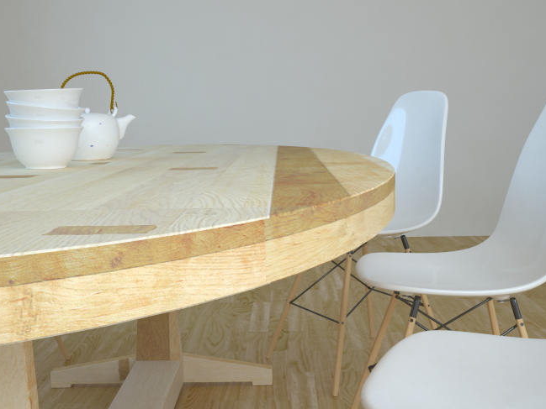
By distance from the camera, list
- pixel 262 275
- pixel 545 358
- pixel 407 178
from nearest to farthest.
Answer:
pixel 262 275 → pixel 545 358 → pixel 407 178

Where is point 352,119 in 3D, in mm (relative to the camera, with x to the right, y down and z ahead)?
(527, -561, 4893)

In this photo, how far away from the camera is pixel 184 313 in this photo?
315 cm

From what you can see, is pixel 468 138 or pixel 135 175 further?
pixel 468 138

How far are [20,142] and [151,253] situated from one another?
2.98ft

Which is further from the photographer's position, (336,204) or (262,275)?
(336,204)

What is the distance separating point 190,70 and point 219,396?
9.98ft

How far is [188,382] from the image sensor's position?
2.34 meters

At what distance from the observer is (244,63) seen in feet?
15.9

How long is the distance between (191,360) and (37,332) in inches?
69.7

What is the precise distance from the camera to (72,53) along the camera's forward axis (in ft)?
15.9

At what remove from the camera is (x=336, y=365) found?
2219 mm

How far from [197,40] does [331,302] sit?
2291 millimetres

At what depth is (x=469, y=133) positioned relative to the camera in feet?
16.1

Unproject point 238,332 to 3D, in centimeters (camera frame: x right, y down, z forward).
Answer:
(-13, 49, 287)

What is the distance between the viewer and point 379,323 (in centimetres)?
295

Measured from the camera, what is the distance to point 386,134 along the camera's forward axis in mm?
2628

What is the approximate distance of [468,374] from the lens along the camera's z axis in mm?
1064

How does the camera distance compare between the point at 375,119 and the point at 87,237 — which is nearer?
the point at 87,237

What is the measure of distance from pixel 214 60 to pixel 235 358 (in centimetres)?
273

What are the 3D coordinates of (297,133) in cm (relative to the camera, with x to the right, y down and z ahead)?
(16, -47, 491)

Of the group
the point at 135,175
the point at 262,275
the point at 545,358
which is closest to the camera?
the point at 262,275

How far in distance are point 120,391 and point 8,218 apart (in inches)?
53.6
